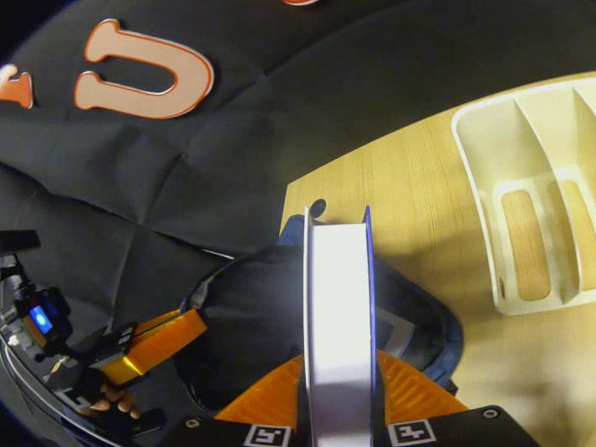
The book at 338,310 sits 0.115 meters from the camera.
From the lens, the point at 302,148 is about 0.610 meters away.
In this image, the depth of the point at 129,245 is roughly 0.583 meters.
